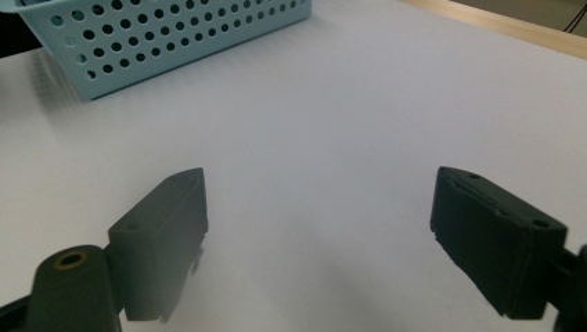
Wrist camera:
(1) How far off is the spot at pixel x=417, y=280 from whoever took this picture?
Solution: Around 15.2 centimeters
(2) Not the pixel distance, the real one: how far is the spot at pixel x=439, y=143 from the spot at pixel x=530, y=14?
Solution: Around 136.1 centimeters
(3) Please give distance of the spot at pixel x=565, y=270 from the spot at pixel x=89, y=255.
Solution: Around 10.1 centimeters
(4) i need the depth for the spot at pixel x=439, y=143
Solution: Around 21.5 centimeters
